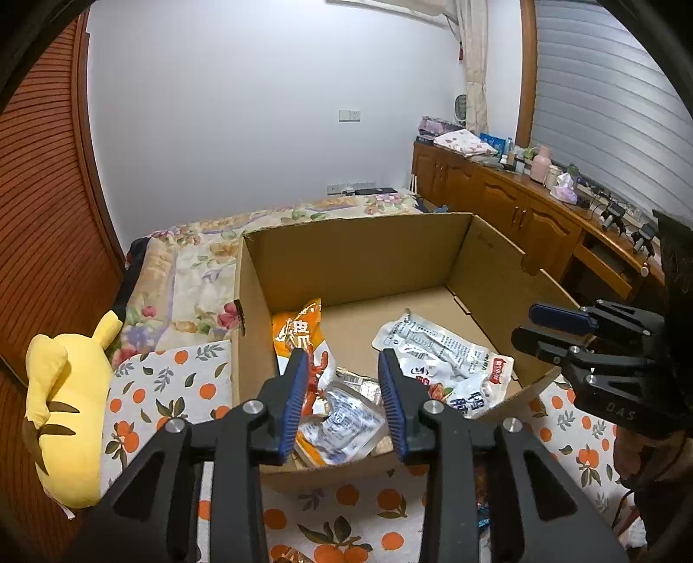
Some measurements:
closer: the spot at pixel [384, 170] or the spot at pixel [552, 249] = spot at pixel [552, 249]
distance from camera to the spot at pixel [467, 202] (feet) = 5.2
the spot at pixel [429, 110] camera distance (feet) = 5.8
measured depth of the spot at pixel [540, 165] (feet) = 3.8
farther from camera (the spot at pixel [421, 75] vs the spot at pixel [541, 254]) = spot at pixel [421, 75]
